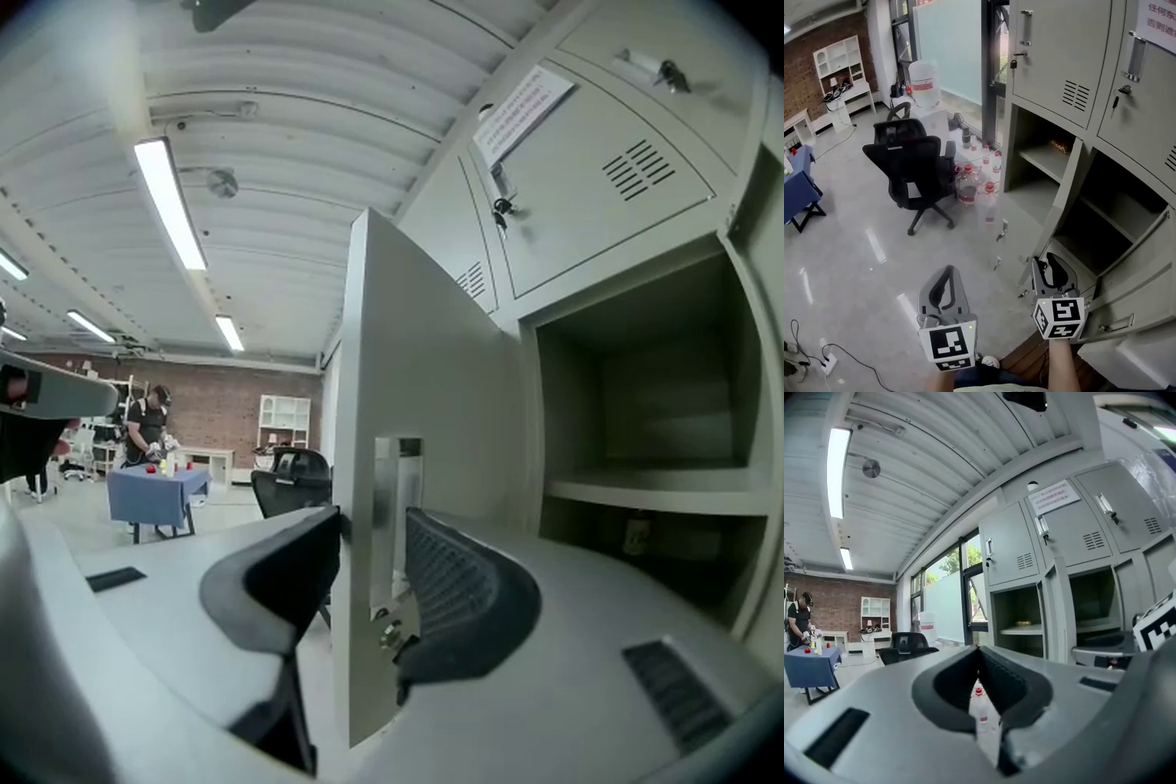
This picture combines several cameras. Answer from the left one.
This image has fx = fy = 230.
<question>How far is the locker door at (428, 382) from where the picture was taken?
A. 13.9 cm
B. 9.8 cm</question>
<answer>A</answer>
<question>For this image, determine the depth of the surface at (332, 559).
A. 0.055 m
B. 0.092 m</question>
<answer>B</answer>
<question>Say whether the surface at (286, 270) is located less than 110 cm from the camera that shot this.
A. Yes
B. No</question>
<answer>B</answer>
